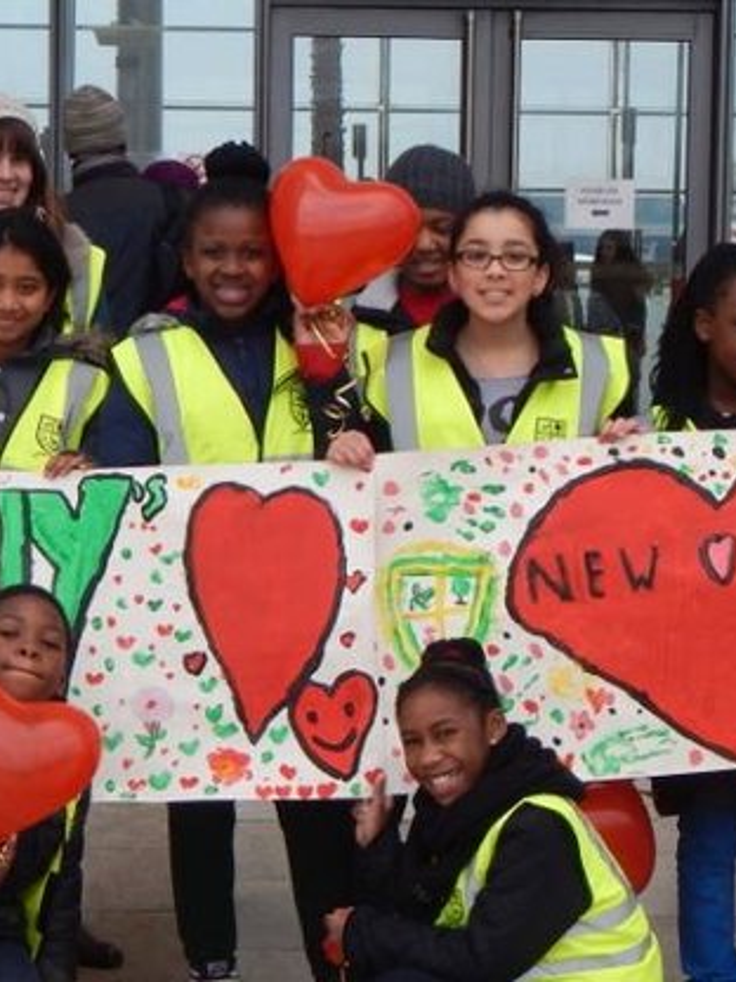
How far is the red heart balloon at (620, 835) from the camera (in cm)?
499.2
